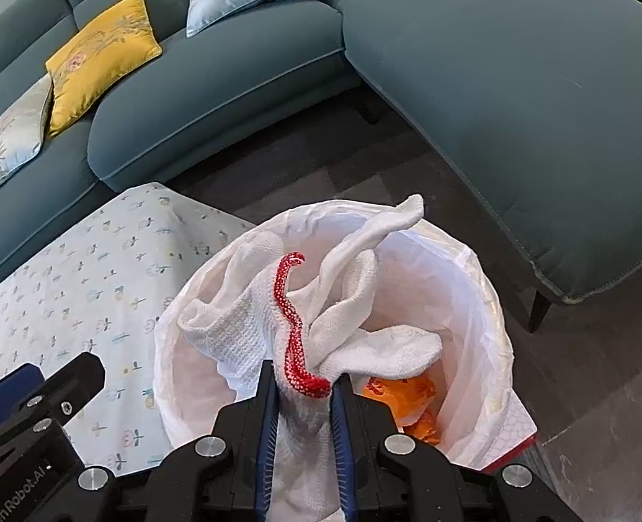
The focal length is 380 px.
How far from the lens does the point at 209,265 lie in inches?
12.41

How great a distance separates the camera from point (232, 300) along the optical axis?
140 millimetres

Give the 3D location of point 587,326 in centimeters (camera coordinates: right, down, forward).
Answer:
(52.6, 12.2, 61.6)

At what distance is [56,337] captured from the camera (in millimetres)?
376

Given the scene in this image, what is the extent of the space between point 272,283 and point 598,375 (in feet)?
2.351

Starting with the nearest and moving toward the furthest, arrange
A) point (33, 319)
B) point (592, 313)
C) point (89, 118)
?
point (33, 319) → point (592, 313) → point (89, 118)

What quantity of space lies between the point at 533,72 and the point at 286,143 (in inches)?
32.15

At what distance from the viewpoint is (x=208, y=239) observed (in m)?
0.484

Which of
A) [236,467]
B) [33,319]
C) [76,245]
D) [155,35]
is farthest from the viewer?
[155,35]

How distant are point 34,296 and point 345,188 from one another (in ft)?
2.507

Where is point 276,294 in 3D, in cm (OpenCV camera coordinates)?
(-1.5, 1.2, 13.2)

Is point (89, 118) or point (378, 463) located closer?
point (378, 463)

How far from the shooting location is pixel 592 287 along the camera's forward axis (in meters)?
0.362

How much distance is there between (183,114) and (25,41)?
963 millimetres

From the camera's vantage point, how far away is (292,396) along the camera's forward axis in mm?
113

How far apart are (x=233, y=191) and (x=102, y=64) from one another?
0.559m

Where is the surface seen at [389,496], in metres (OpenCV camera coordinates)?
(0.014, 0.047, 0.066)

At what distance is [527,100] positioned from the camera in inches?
16.89

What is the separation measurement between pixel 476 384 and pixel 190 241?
348 millimetres

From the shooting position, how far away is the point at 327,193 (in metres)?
0.997

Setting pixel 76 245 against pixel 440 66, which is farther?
pixel 440 66

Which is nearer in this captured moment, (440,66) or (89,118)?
(440,66)

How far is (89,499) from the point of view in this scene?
0.055m
